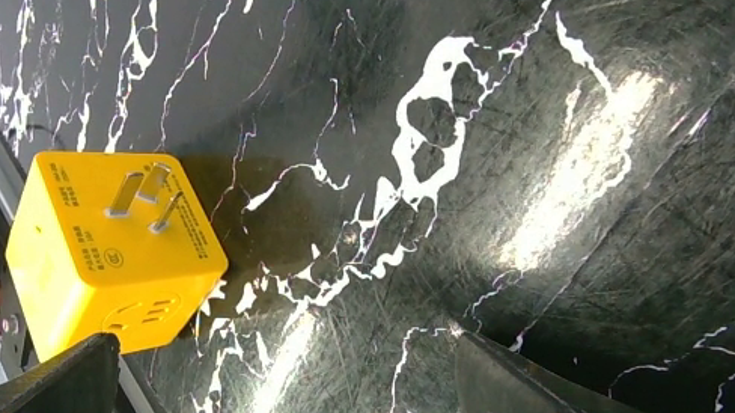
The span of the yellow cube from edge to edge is 8.7 cm.
